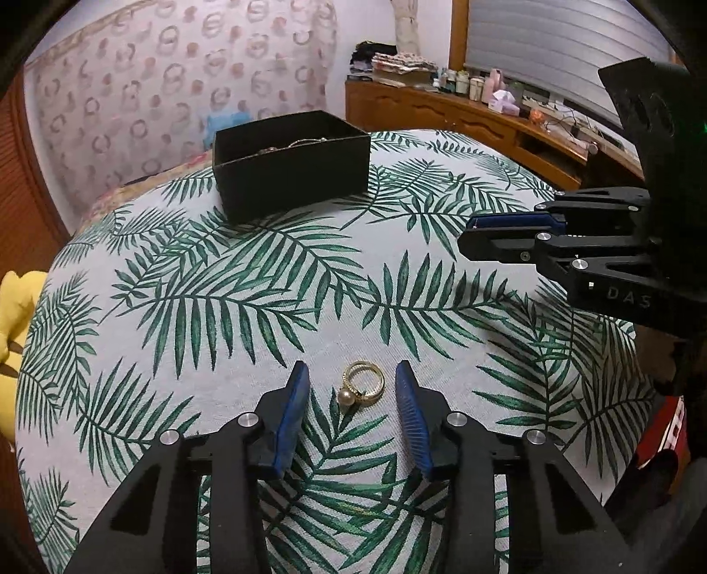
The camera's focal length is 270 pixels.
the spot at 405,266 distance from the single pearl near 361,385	3.4 inches
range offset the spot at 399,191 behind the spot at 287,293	3.1 inches
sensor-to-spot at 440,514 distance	3.5 inches
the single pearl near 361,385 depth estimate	5.0 inches
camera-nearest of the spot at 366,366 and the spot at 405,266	the spot at 366,366
